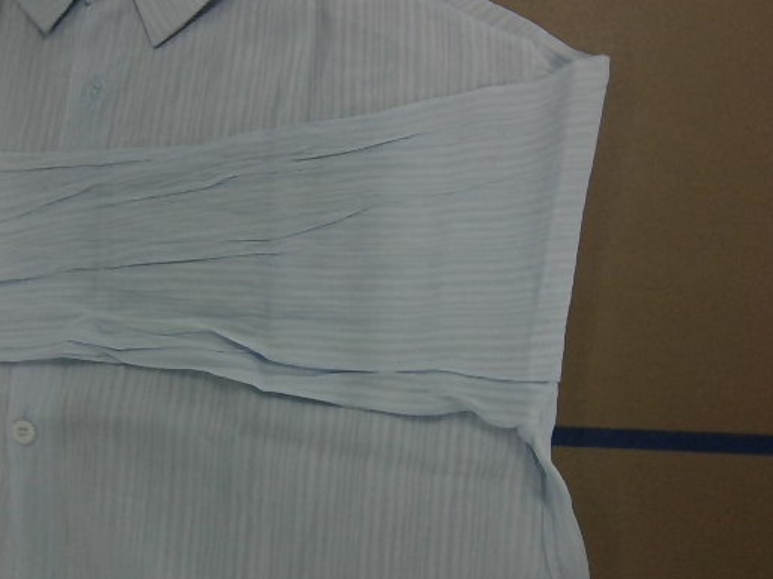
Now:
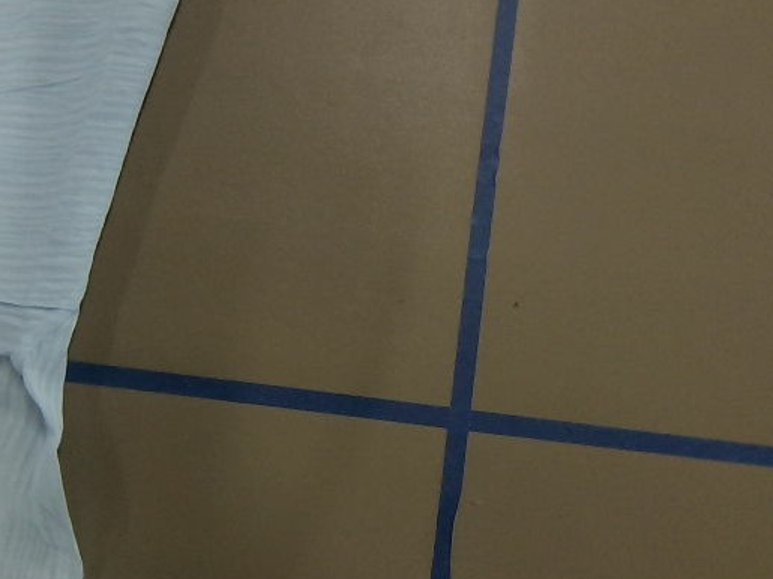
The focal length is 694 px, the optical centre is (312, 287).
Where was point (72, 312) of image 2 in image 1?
[557, 383]
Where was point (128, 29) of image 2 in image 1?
[572, 123]
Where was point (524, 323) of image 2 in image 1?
out of view
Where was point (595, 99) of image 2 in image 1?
out of view
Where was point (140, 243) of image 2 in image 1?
[601, 314]
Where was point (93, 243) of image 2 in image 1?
[560, 318]
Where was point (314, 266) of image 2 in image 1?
[769, 320]
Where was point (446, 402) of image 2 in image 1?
out of view
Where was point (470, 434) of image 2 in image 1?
out of view
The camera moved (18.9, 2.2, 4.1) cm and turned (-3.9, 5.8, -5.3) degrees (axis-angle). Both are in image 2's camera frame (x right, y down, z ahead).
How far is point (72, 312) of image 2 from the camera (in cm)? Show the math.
Same point in image 1: (557, 383)
Lens distortion: small
Without the rotation = (557, 383) rotated by (3.9, -5.8, 5.3) degrees = (472, 351)
Parallax in x = 472 - 72 = 400 px
Pixels from centre = 472 - 312 = 160 px
Depth = (focal length · move right - pixels from centre · move ahead) / parallax = (694 · 18.9 - 160 · 4.1) / 400 = (13116.6 - 656) / 400 = 12460.6 / 400 = 31.2 cm
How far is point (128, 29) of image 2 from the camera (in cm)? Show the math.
Same point in image 1: (572, 123)
Lens distortion: small
Without the rotation = (572, 123) rotated by (3.9, -5.8, 5.3) degrees = (514, 100)
Parallax in x = 514 - 128 = 386 px
Pixels from centre = 514 - 312 = 202 px
Depth = (focal length · move right - pixels from centre · move ahead) / parallax = (694 · 18.9 - 202 · 4.1) / 386 = (13116.6 - 828.2) / 386 = 12288.4 / 386 = 31.8 cm
